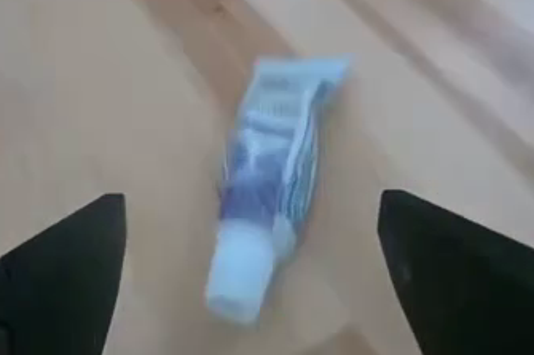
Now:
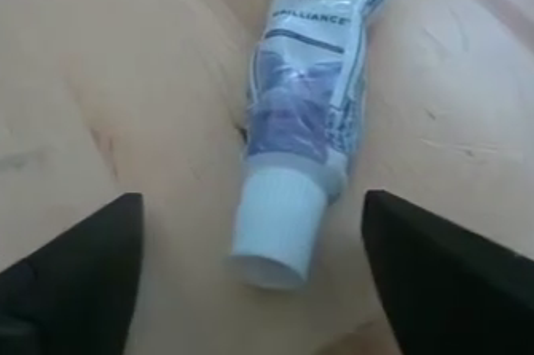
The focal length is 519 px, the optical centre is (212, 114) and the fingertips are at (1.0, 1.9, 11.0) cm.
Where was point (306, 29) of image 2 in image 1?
[266, 119]
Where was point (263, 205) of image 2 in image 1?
[228, 259]
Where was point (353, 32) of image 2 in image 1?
[301, 120]
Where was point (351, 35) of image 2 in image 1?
[300, 123]
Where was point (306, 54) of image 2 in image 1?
[265, 140]
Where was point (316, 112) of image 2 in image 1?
[269, 187]
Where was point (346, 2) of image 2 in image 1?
[296, 96]
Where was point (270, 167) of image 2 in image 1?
[233, 231]
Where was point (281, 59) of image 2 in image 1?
[245, 145]
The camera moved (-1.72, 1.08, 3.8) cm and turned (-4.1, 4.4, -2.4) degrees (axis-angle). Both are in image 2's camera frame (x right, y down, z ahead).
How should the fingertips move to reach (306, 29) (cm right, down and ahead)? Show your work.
Match in image 1: (266, 119)
Lens distortion: small
Corrected for the turn = (266, 119) rotated by (4.1, -4.4, 2.4) degrees = (227, 83)
Parallax in x = 227 − 306 = -79 px
Pixels from centre = 227 − 212 = 15 px
Depth = (focal length × move right − pixels from centre × move ahead) ÷ parallax = (519 × (-1.72) − 15 × 3.8) ÷ (-79) = (-892.68 − 57) ÷ (-79) = -949.68 ÷ (-79) = 12.0 cm
Right of the camera = (x − centre x) × depth ÷ focal length = (306 − 212) × 12.0 ÷ 519 = 2.2 cm
Down from the camera = (y − centre y) × depth ÷ focal length = (29 − 114) × 12.0 ÷ 519 = -2.0 cm
Offset = (right, down, depth) − fingertips = (2.2, -2.0, 12.0) − (1.0, 1.9, 11.0) = (1.2, -3.9, 1.0) cm
Between the fingers? no
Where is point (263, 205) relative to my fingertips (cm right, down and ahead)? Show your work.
Match in image 1: (228, 259)
Lens distortion: small
Corrected for the turn = (228, 259) rotated by (4.1, -4.4, 2.4) degrees = (183, 220)
Parallax in x = 183 − 263 = -80 px
Pixels from centre = 183 − 212 = -29 px
Depth = (focal length × move right − pixels from centre × move ahead) ÷ parallax = (519 × (-1.72) − (-29) × 3.8) ÷ (-80) = (-892.68 − (-110.2)) ÷ (-80) = -782.48 ÷ (-80) = 9.8 cm
Right of the camera = (x − centre x) × depth ÷ focal length = (263 − 212) × 9.8 ÷ 519 = 1.0 cm
Down from the camera = (y − centre y) × depth ÷ focal length = (205 − 114) × 9.8 ÷ 519 = 1.7 cm
Offset = (right, down, depth) − fingertips = (1.0, 1.7, 9.8) − (1.0, 1.9, 11.0) = (0.0, -0.2, -1.2) cm
Between the fingers? yes
